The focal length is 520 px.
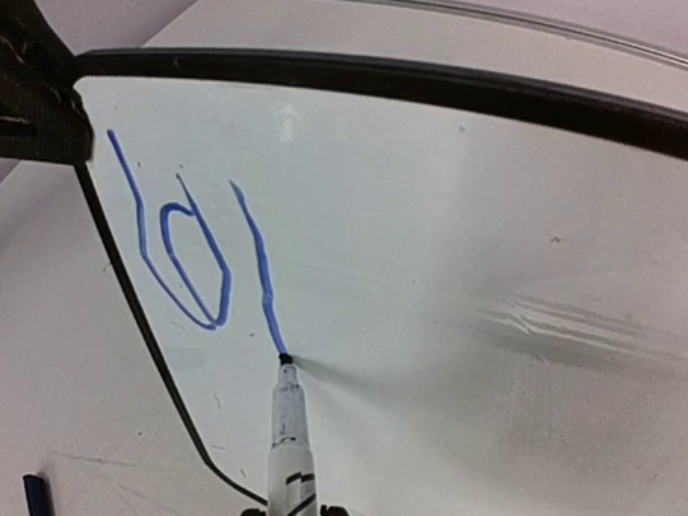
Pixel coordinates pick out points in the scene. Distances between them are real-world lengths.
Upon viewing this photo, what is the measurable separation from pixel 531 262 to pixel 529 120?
27mm

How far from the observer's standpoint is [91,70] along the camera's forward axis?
109 mm

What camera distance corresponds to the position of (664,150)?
0.07 m

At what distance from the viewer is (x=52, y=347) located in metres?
0.34

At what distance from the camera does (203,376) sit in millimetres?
175

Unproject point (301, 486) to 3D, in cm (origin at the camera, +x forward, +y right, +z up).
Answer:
(9.8, -0.8, -4.6)

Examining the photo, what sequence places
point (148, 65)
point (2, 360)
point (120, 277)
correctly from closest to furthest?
point (148, 65)
point (120, 277)
point (2, 360)

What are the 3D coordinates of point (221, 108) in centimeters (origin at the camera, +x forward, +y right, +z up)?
(9.8, -2.4, 3.0)

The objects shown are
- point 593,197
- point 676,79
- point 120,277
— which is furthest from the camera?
point 676,79

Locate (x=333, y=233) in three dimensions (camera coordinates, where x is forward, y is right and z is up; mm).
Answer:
(105, -2, 5)

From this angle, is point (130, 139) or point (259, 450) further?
point (259, 450)

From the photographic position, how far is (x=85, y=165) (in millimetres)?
132

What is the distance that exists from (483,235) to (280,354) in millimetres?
74

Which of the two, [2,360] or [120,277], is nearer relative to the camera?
[120,277]

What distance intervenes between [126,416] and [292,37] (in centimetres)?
40.7

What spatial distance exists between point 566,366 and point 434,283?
0.03 meters

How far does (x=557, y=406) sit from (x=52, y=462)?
31.0 centimetres

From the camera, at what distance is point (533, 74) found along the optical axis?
16.07 inches

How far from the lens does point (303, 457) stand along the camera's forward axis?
10.6cm

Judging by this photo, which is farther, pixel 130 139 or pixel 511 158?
pixel 130 139

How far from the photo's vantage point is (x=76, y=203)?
42.7cm

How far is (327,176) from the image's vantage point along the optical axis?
3.80 inches
